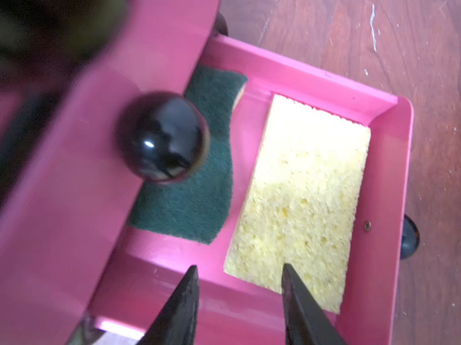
[request] Which lateral direction in the image, right or left, should the green-topped sponge at (200, 185) be shifted to align with the gripper?
[reply] Right.
[request] Suppose the gripper extends 30 millimetres forward. Do the fingertips end up short of the point level with the yellow sponge at (303, 185)? (Y/N)
[reply] Y.
[request] What horizontal direction, left or right, takes the green-topped sponge at (200, 185) to the yellow sponge at (303, 185) in this picture?
[reply] Right.
